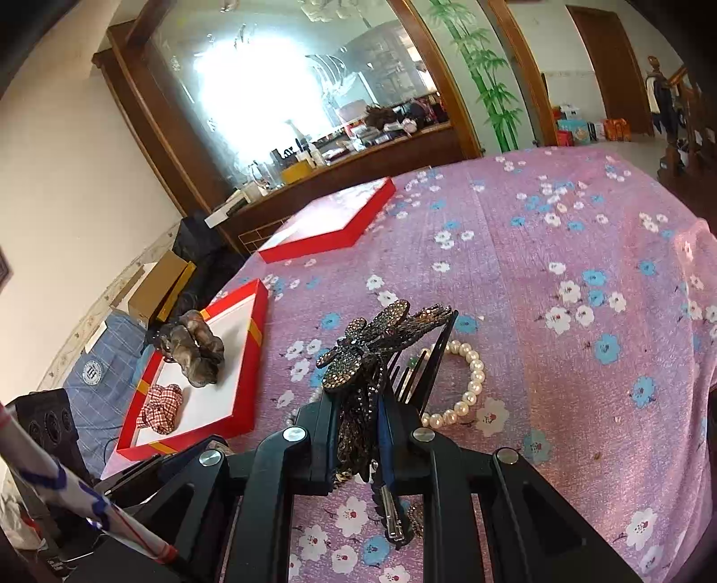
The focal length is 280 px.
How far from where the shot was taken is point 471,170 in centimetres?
48.6

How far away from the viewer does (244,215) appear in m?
1.120

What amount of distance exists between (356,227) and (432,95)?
1.743ft

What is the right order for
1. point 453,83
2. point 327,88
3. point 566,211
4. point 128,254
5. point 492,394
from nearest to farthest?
point 492,394 < point 566,211 < point 453,83 < point 327,88 < point 128,254

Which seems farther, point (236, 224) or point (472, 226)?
point (236, 224)

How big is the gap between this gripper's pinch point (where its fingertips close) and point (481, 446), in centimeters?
9.2

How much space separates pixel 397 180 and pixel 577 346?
58.2cm

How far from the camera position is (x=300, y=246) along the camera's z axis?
49.4 centimetres

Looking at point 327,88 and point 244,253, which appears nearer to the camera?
point 327,88

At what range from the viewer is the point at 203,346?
0.312 m

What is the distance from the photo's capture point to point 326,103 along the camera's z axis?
36.09 inches

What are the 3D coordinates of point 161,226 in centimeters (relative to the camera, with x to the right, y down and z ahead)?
(-124.9, -54.1, 140.4)

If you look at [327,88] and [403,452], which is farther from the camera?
[327,88]

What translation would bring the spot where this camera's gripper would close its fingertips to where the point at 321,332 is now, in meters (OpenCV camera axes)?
(-0.038, -0.011, 0.176)

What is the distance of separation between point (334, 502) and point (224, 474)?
0.127 m

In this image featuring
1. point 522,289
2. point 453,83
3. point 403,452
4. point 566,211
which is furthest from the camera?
point 453,83

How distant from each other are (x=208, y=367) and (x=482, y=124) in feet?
3.119

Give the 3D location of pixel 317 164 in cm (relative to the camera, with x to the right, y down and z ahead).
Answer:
(-12.3, -49.7, 84.3)

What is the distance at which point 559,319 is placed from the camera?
0.175 metres

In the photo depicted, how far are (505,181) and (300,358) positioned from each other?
43.7cm

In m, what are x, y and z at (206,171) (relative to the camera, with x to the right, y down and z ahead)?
(-0.795, -0.749, 1.196)

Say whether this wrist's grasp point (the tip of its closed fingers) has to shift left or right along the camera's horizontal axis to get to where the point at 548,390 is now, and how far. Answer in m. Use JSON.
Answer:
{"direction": "right", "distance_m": 0.128}

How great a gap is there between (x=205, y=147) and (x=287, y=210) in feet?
2.606

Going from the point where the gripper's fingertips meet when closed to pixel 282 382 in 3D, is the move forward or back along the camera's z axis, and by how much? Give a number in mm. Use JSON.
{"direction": "forward", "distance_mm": 139}

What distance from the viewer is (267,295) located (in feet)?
1.396

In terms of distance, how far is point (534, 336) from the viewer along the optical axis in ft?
0.583

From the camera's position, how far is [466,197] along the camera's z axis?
400 mm
